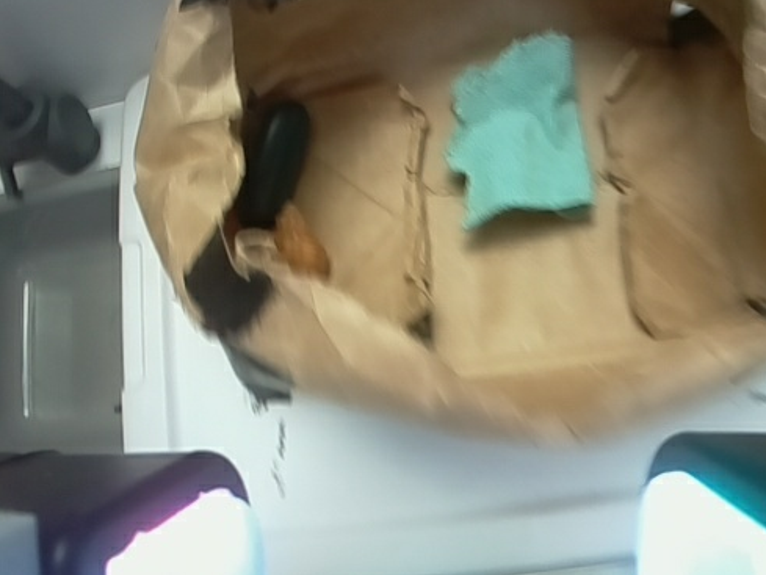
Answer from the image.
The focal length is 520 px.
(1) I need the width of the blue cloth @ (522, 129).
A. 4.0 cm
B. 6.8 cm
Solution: B
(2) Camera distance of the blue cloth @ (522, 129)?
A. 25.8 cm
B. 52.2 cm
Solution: A
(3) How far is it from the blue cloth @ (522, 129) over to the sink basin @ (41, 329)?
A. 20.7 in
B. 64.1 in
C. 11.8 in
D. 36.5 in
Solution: C
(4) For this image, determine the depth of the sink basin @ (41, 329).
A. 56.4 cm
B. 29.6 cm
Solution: B
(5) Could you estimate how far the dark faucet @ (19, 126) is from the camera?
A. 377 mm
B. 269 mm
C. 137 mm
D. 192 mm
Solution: B
